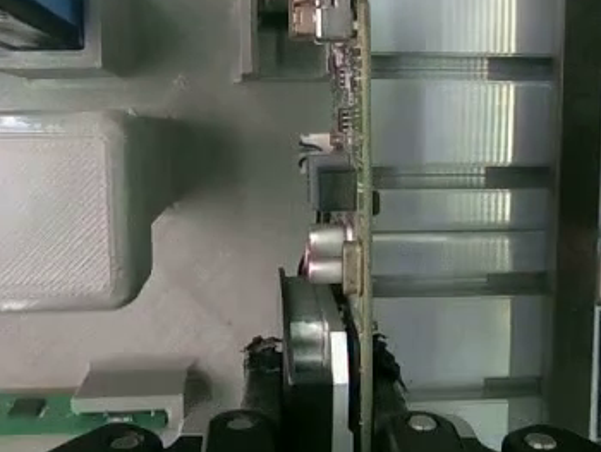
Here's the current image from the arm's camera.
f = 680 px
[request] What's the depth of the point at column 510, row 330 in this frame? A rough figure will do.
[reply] 26 centimeters
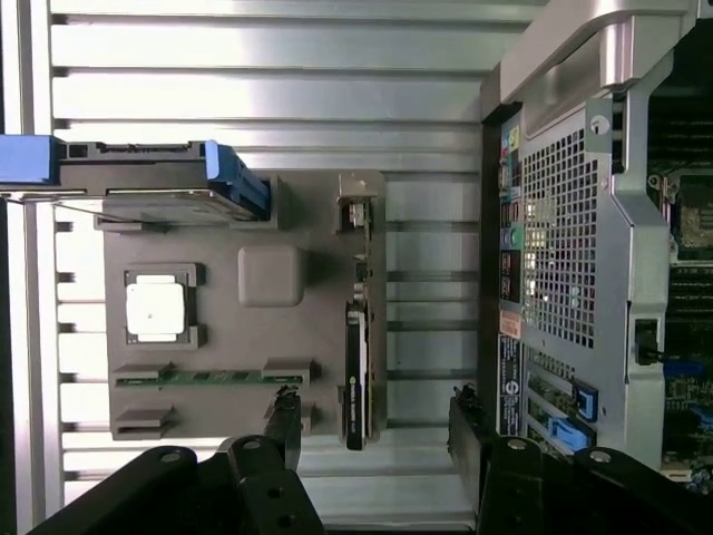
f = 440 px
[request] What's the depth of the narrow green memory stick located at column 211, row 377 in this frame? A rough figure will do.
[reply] 33 centimeters
